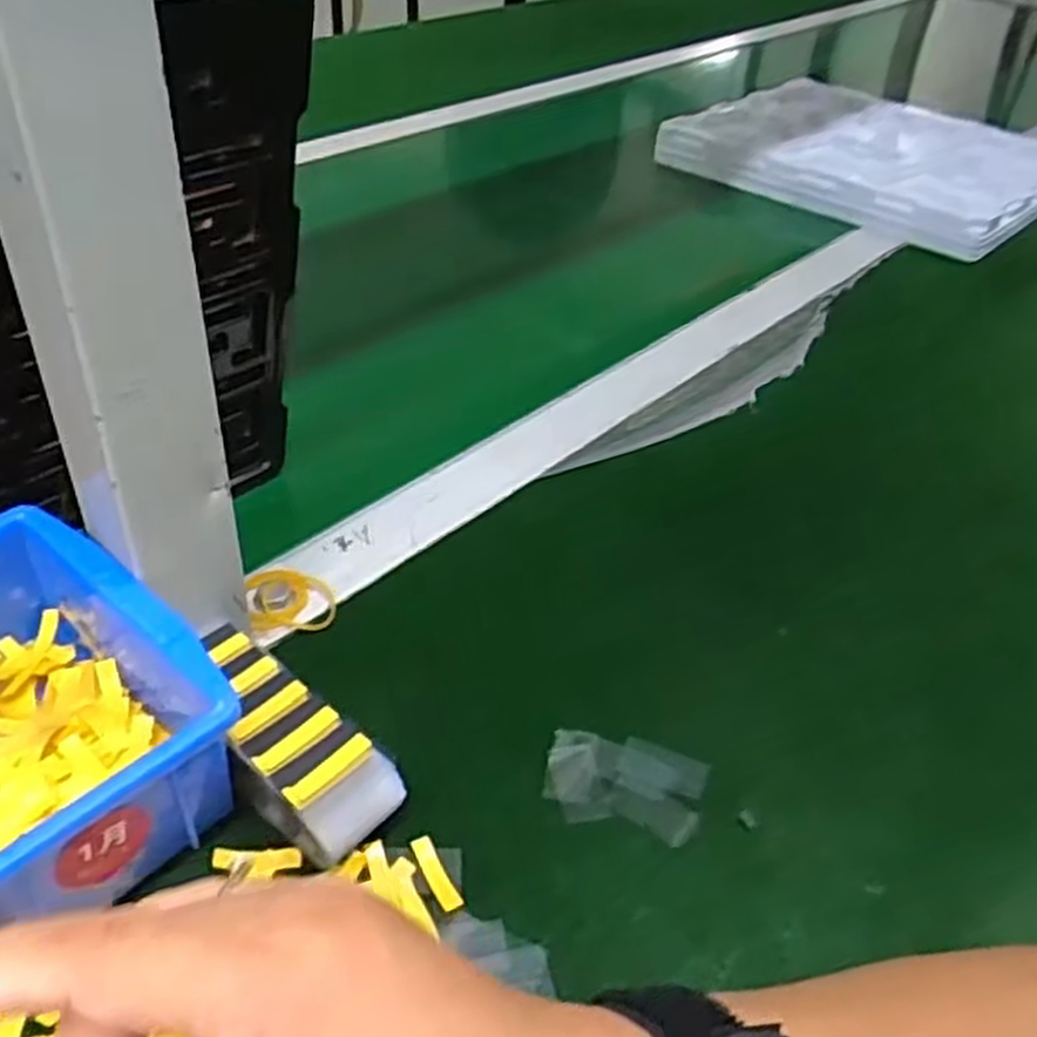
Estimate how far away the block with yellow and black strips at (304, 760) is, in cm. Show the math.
Edges: (202, 636), (386, 821)
Real size ≈ 9.3 cm
Size in pixels = sqrt((386 - 202)^2 + (821 - 636)^2) = 261 px
Focal length ≈ 930 px
Distance = focal length * real size / size in pixels = 930 * 9.3 / 261 = 33.1 cm
